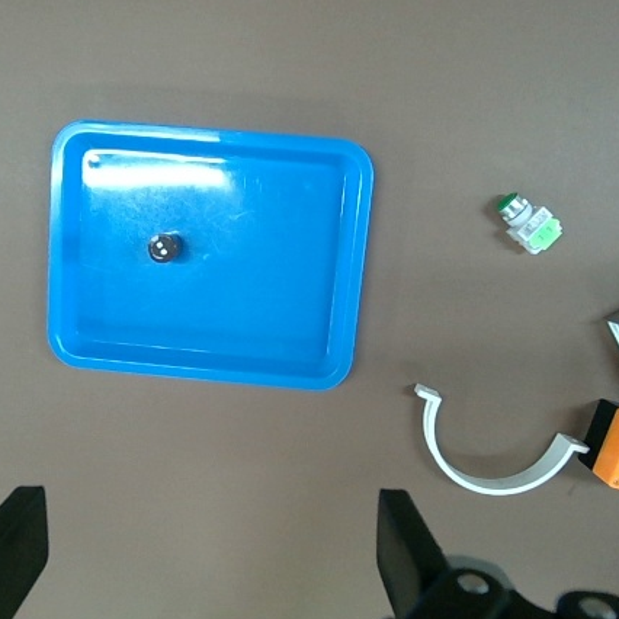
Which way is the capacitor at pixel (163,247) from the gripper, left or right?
Left.

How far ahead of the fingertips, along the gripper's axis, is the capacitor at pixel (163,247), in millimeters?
425 mm.

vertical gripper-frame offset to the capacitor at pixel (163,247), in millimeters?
88 mm up.

